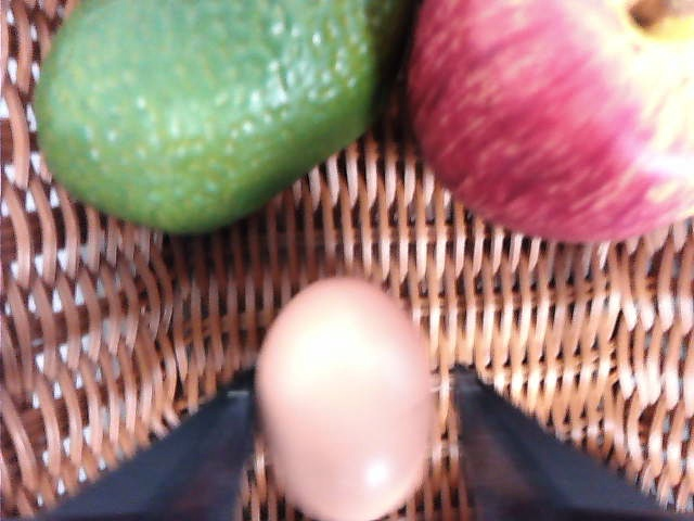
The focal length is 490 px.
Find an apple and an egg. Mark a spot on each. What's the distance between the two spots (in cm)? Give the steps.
Apple: at (553, 105), depth ≈ 6.9 cm
Egg: at (345, 398), depth ≈ 10.6 cm
Offset across the image ≈ 6.0 cm
Depth offset = 10.6 - 6.9 = 3.7 cm
Total distance = √(offset across the image² + depth offset²) = √(6.0² + 3.7²) = 7.0 cm
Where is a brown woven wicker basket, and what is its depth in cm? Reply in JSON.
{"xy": [128, 320], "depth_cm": 12.8}
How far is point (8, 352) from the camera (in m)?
0.101
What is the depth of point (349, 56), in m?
0.088
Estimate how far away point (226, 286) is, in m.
0.140
